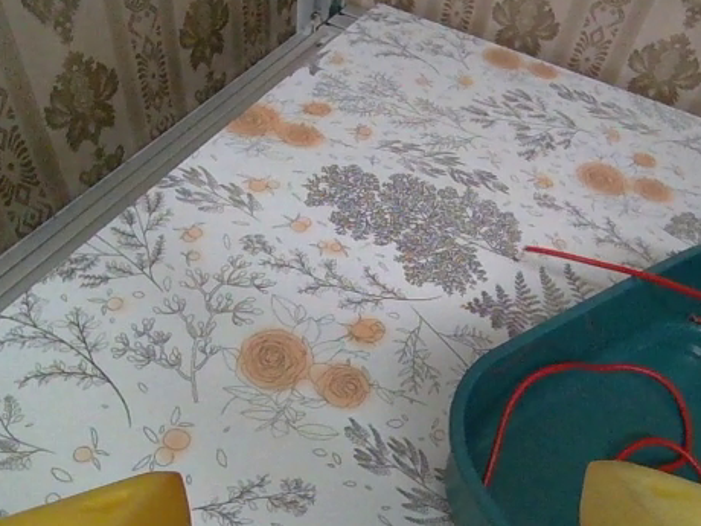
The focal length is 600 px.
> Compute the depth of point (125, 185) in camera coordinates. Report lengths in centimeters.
It's roughly 43.2 cm from the lens.
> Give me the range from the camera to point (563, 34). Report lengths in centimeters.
Roughly 57.9 cm.
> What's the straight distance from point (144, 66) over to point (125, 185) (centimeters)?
It's about 10.8 cm.
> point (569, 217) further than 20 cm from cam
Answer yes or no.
Yes
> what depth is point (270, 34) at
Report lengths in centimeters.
Roughly 62.4 cm from the viewpoint.
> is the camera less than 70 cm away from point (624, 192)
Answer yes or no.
Yes
